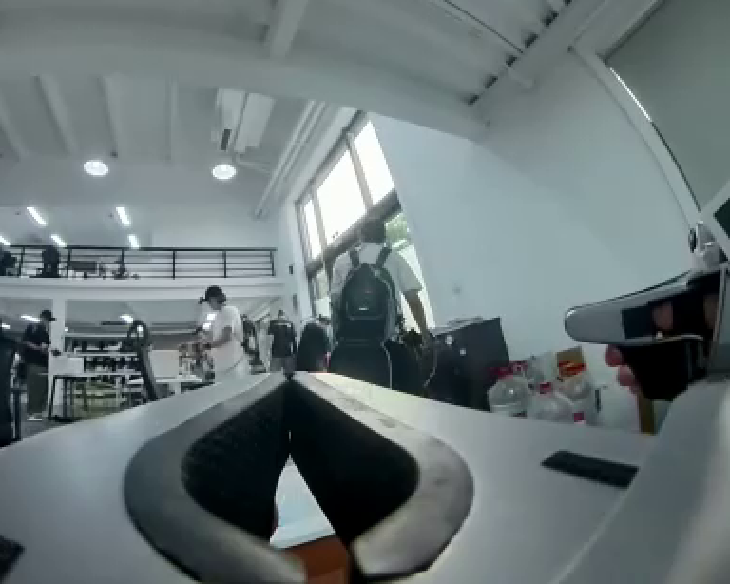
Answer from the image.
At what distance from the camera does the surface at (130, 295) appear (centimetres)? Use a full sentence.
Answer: The surface at (130, 295) lies at roughly 499.9 centimetres from the camera.
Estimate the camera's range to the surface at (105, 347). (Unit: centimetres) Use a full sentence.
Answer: The distance between the lens and the surface at (105, 347) is 493.7 centimetres.
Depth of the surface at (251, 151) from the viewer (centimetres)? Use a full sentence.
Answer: Seen from the camera, the surface at (251, 151) lies at a depth of 557.0 centimetres.
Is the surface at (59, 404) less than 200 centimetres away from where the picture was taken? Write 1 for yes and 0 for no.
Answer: 0
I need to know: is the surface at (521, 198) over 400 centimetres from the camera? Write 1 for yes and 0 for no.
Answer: 0
